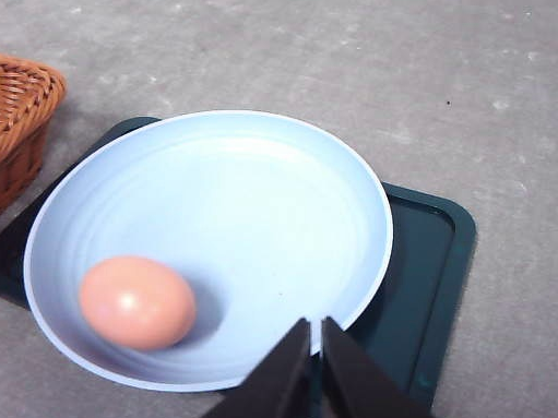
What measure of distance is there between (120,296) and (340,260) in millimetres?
119

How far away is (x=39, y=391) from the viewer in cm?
25.4

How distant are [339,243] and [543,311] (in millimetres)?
118

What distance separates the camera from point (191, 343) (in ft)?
0.84

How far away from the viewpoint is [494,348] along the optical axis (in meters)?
0.25

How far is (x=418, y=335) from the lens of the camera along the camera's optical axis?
0.25 meters

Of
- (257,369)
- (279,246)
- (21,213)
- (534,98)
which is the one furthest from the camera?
(534,98)

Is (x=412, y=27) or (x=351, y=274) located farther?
(x=412, y=27)

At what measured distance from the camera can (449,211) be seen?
30.4 centimetres

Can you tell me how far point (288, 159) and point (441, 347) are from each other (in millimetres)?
157

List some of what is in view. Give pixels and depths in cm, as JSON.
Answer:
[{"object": "brownish-pink egg", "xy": [137, 302], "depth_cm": 23.0}, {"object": "light blue plate", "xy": [239, 205], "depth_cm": 31.8}, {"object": "flat black tray", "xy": [430, 259], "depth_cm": 28.6}]

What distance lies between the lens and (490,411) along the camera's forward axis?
0.756 feet

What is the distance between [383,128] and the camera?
1.223 feet

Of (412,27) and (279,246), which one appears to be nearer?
(279,246)

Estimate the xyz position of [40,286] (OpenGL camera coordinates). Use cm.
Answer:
(-11.9, -3.9, -25.9)

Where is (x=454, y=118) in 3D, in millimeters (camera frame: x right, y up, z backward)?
(136, 70, -375)

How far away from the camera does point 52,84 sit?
32.1cm

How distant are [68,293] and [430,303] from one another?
0.635 ft
